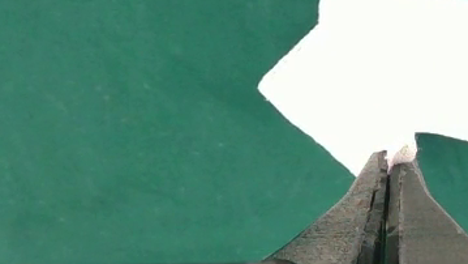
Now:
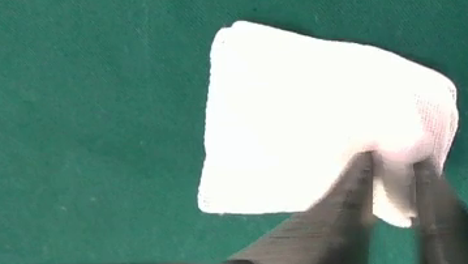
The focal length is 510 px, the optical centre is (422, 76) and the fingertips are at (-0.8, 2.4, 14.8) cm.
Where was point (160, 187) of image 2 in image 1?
[275, 133]
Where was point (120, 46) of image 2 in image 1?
[246, 3]
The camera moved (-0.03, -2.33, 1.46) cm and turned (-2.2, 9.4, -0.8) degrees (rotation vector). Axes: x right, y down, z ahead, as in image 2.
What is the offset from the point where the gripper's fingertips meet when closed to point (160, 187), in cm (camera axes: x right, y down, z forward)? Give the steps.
Match in image 1: (275, 133)
Lens distortion: small
Corrected for the turn = (275, 133) rotated by (2.2, -9.4, 0.8) degrees = (179, 113)
Parallax in y = 113 - 187 = -74 px
Pixels from centre = 113 - 76 = 37 px
Depth = (focal length * move down - pixels from centre * move ahead) / parallax = (510 * (-2.33) - 37 * 1.46) / (-74) = (-1188.3 - 54.02) / (-74) = -1242.32 / (-74) = 16.8 cm
Right of the camera = (x - centre x) * depth / focal length = (160 - 422) * 16.8 / 510 = -8.6 cm
Down from the camera = (y - centre y) * depth / focal length = (187 - 76) * 16.8 / 510 = 3.7 cm
From the fingertips = (right, down, depth) - fingertips = (-8.6, 3.7, 16.8) - (-0.8, 2.4, 14.8) = (-7.8, 1.3, 2.0) cm
Between the fingers? no
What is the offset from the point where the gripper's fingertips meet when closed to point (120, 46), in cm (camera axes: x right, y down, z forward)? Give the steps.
Match in image 1: (246, 3)
Lens distortion: small
Corrected for the turn = (246, 3) rotated by (2.2, -9.4, 0.8) degrees = (145, -27)
Parallax in y = -27 - 46 = -73 px
Pixels from centre = -27 - 76 = -103 px
Depth = (focal length * move down - pixels from centre * move ahead) / parallax = (510 * (-2.33) - (-103) * 1.46) / (-73) = (-1188.3 - (-150.38)) / (-73) = -1037.92 / (-73) = 14.2 cm
Right of the camera = (x - centre x) * depth / focal length = (120 - 422) * 14.2 / 510 = -8.4 cm
Down from the camera = (y - centre y) * depth / focal length = (46 - 76) * 14.2 / 510 = -0.8 cm
From the fingertips = (right, down, depth) - fingertips = (-8.4, -0.8, 14.2) - (-0.8, 2.4, 14.8) = (-7.6, -3.2, -0.6) cm
Between the fingers? no
